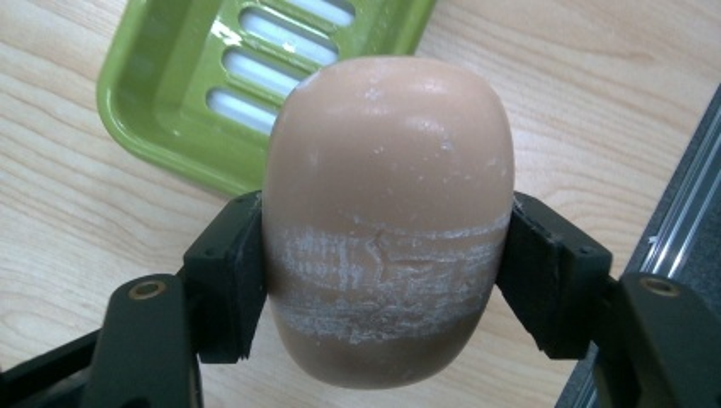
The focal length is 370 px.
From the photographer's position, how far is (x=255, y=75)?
15.1cm

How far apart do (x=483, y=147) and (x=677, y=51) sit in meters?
0.164

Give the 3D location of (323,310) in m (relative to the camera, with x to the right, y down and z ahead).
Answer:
(-0.008, 0.023, 0.081)

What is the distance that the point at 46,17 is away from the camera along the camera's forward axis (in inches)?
5.97

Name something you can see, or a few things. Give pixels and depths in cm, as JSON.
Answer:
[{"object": "green soap dish", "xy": [162, 92], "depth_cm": 14.4}]

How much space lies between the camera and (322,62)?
0.501 feet

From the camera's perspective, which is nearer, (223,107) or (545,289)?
(545,289)

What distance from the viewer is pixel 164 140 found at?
131 mm

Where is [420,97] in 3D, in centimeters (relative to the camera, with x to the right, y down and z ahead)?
(1.2, -2.0, 7.0)

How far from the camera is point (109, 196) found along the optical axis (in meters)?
0.159

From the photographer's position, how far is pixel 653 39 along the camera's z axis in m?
0.167

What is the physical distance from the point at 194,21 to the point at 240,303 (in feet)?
0.405

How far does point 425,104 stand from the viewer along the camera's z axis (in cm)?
7.0

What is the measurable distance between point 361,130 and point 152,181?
0.127 m

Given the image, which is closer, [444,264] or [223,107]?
[444,264]

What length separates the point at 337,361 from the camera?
0.280 ft

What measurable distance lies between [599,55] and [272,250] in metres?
0.172

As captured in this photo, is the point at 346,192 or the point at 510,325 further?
the point at 510,325
